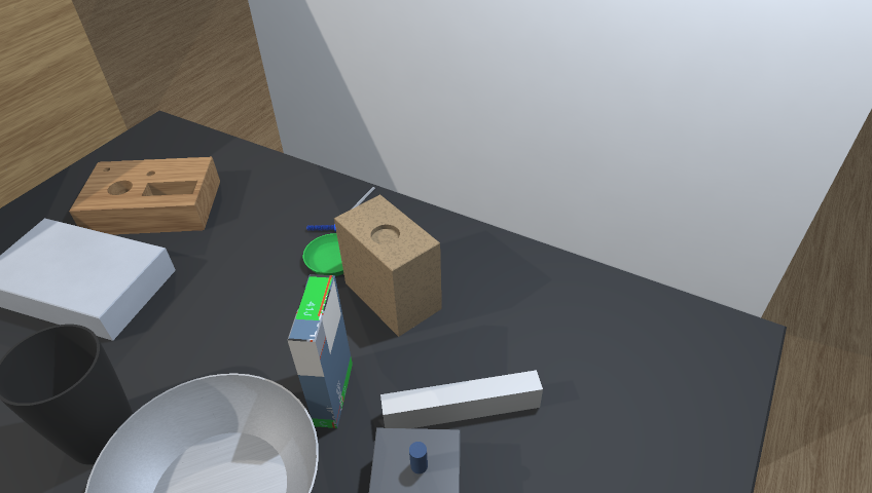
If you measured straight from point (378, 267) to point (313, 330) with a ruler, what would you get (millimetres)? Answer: 97
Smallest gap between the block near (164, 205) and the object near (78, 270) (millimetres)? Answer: 12
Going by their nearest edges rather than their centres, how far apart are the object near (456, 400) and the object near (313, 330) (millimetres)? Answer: 30
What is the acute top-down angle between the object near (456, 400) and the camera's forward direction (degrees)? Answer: 82
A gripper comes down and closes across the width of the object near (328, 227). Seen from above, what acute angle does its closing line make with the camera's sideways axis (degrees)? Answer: 89
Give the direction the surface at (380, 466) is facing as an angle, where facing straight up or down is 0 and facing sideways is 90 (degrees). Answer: 0
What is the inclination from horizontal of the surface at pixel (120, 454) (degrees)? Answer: 59
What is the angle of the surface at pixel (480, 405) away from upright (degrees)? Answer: 0
